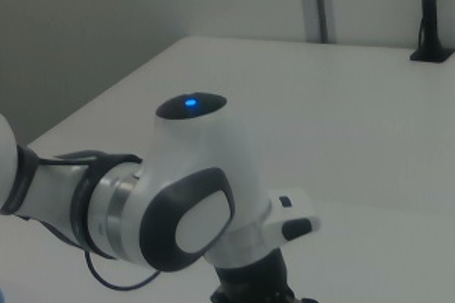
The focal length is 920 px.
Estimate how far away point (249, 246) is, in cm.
93.9
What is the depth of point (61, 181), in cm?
87.8
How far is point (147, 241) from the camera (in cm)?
82.9
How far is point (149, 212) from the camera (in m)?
0.824
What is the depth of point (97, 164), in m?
0.890
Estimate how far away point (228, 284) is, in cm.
98.3
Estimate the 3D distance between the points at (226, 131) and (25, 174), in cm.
18.9
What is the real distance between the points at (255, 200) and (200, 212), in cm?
9.3
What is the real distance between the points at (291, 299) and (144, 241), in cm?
23.2
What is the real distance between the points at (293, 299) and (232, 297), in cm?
6.7
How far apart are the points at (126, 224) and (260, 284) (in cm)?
19.3
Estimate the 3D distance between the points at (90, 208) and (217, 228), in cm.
12.0
